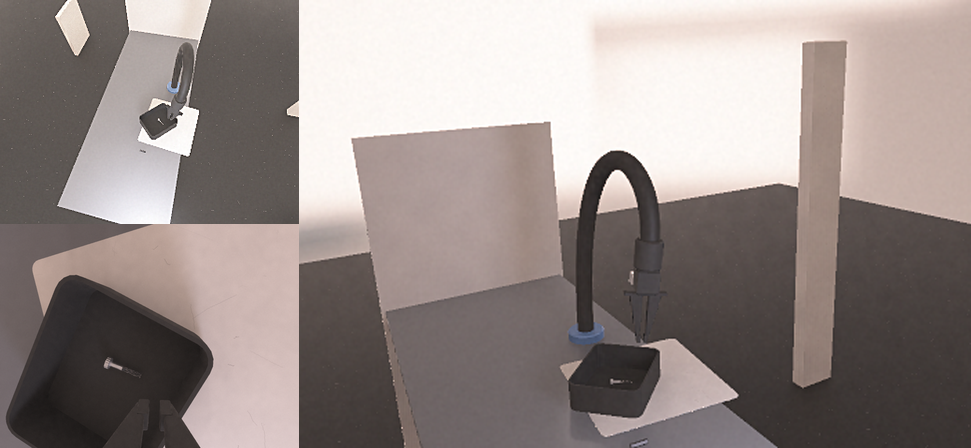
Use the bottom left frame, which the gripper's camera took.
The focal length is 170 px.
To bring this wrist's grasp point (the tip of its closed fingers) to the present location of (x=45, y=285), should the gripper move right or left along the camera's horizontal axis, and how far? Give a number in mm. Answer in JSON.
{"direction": "left", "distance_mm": 133}

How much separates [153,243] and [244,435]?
0.783ft

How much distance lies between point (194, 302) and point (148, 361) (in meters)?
0.085

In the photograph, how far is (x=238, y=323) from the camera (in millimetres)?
185

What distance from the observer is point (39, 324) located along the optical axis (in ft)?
0.745

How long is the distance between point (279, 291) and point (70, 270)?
0.762 feet

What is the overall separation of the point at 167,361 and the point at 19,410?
0.565ft

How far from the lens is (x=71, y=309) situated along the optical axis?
18.4 centimetres

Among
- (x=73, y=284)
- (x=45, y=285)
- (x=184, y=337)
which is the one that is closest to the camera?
(x=73, y=284)

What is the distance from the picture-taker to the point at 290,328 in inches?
6.97

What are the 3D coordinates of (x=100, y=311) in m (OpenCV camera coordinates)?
(-0.058, -0.030, 0.206)

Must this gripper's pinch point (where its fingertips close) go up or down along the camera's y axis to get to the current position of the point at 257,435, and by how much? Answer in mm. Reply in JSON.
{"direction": "down", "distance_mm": 66}

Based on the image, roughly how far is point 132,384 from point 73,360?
3.21 inches

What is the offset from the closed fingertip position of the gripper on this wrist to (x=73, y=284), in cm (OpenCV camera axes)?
(-7.4, -9.4, 5.1)

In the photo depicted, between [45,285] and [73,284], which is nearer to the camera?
[73,284]

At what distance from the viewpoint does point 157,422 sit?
0.211 meters

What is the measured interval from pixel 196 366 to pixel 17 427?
0.200 m

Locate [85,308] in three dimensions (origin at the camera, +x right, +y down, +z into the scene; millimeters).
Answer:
(-77, -33, 209)

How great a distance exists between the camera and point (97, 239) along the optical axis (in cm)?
20.1

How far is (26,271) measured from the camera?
8.72 inches

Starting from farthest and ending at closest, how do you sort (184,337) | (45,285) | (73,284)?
(45,285)
(184,337)
(73,284)

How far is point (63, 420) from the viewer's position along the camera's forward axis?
0.725ft

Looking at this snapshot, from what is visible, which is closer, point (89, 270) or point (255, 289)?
point (255, 289)

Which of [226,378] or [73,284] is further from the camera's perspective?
[226,378]

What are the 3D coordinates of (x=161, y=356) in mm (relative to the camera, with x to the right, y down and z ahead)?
(14, 23, 200)

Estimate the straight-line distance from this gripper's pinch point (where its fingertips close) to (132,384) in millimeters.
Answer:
104

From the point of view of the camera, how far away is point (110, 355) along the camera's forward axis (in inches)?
8.30
